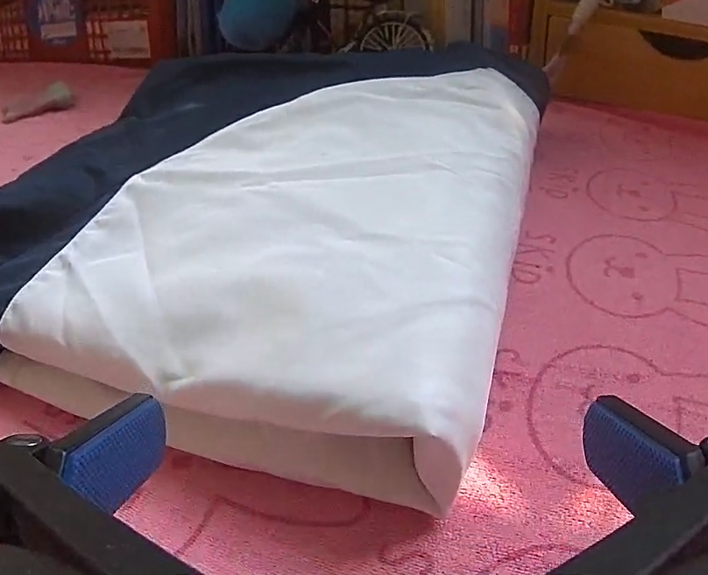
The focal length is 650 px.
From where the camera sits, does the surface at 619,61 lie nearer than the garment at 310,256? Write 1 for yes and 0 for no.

0

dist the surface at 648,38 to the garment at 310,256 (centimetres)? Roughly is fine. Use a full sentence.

The actual distance between the surface at 648,38 and the garment at 310,256 is close to 39 centimetres.

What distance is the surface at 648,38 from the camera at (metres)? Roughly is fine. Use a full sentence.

The surface at 648,38 lies at roughly 0.46 metres from the camera.

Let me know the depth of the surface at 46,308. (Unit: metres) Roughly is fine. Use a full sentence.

The estimated depth of the surface at 46,308 from the camera is 0.22 metres.

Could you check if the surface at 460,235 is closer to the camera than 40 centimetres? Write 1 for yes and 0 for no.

1

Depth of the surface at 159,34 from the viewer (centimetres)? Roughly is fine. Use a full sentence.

The surface at 159,34 is at a depth of 62 centimetres.

